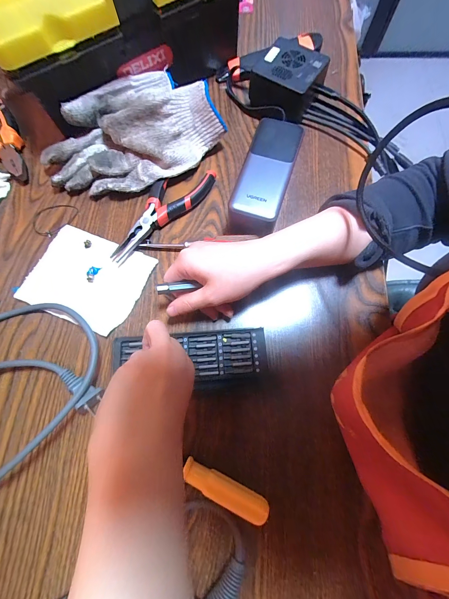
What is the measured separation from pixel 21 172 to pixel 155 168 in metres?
0.17

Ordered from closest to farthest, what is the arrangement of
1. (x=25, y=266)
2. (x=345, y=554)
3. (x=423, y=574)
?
(x=423, y=574) → (x=345, y=554) → (x=25, y=266)

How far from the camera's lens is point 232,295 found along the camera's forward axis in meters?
0.24

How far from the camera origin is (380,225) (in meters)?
0.24

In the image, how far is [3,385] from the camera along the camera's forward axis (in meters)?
0.26

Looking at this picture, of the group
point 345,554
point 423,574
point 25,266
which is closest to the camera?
point 423,574

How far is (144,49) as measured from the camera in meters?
0.32

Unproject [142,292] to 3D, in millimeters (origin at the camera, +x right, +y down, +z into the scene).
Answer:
(-93, -7, 290)

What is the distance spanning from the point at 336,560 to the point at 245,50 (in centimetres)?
65.5

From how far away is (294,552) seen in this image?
0.22 m

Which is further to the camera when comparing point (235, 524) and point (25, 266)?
point (25, 266)

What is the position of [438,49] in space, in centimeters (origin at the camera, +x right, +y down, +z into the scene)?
(107.8, -125.5, 129.1)

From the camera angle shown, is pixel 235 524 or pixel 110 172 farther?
pixel 110 172

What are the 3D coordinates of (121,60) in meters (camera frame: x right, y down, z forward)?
(-0.121, -0.283, 0.303)

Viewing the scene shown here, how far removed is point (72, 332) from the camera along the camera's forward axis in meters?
0.28

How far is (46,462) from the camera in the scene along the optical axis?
244 millimetres

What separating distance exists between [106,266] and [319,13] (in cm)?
53.6

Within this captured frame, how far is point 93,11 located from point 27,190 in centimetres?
20.5

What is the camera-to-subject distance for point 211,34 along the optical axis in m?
0.34

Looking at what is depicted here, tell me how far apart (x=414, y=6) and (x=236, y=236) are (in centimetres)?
174.4

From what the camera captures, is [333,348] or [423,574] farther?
[333,348]

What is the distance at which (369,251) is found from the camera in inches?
10.05

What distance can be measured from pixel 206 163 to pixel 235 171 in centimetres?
4.0
